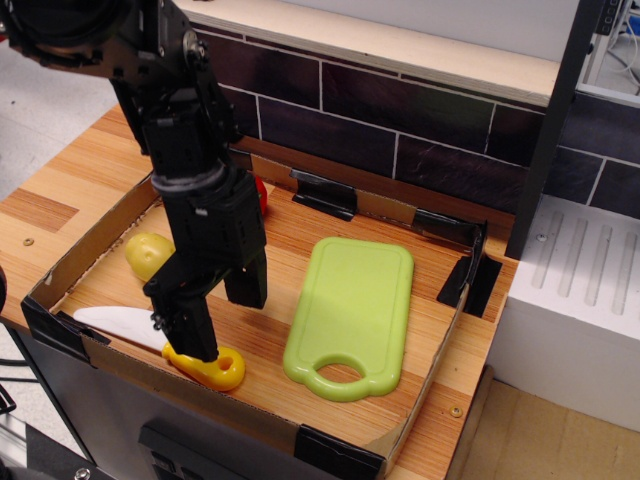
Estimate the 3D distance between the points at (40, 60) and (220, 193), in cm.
10.1
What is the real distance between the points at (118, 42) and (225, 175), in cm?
9.6
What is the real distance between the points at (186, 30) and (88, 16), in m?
0.081
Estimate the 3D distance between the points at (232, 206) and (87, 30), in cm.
11.6
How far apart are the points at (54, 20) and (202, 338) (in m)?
0.186
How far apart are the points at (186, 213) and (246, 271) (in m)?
0.077
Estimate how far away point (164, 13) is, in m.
0.273
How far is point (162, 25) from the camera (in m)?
0.271
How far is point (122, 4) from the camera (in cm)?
22.5
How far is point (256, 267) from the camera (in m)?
0.386
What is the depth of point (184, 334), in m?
0.358
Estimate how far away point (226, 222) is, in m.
0.318
